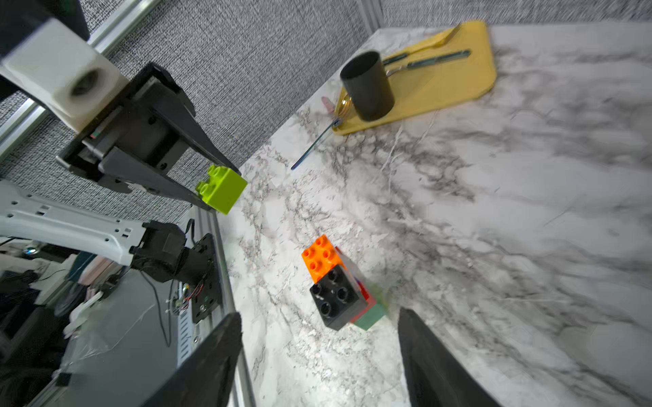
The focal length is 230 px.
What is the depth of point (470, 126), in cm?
35.8
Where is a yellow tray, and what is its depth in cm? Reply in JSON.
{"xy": [458, 81], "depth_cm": 41.4}
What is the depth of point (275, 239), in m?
0.458
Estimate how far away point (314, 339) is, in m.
0.313
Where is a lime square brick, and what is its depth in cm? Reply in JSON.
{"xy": [222, 188], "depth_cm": 17.9}
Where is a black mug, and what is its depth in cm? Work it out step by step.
Pixel: (367, 86)
Opposite edges: (348, 94), (387, 79)
Size in the image = √((387 − 348)² + (94 − 79)²) = 42 px
Real size ≈ 7.8 cm
Depth = focal length × real size / size in the image = 230 × 7.8 / 42 = 42.7 cm
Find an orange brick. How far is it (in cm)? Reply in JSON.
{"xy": [320, 258], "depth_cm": 22.2}
